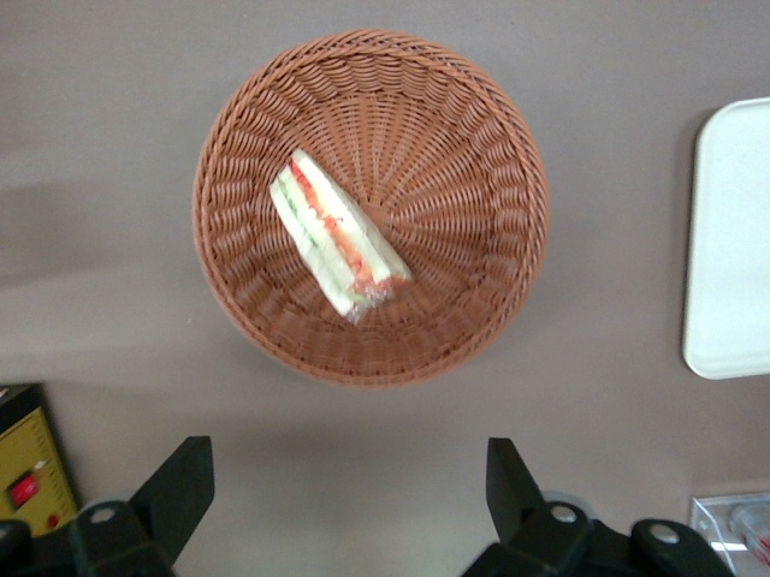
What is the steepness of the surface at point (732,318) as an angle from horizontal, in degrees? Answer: 0
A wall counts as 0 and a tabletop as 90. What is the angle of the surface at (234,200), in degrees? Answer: 29
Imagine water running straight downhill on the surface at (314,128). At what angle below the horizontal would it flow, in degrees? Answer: 6
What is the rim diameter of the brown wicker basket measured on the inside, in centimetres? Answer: 27.2
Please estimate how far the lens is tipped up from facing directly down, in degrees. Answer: 16
